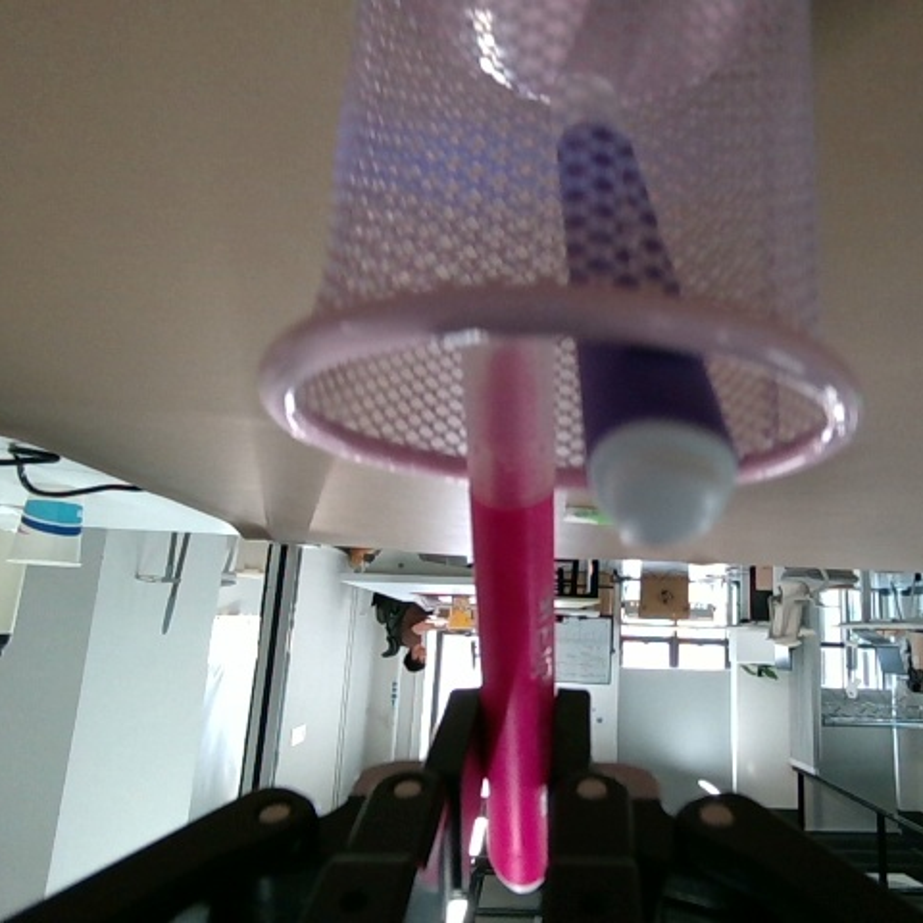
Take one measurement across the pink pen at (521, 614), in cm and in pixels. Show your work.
Real size ≈ 1.3 cm
Opposite edges: (479, 614), (552, 615)
Size in the image = √((552 − 479)² + (615 − 614)²) = 73 px
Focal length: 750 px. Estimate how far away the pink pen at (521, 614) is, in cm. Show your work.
Depth = focal length × real size ÷ size in the image = 750 × 1.3 ÷ 73 = 13.4 cm
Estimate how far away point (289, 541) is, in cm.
118.1
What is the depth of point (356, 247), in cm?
10.2
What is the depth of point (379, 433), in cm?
13.7
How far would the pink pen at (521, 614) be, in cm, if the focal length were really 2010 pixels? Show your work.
Depth = focal length × real size ÷ size in the image = 2010 × 1.3 ÷ 73 = 35.8 cm
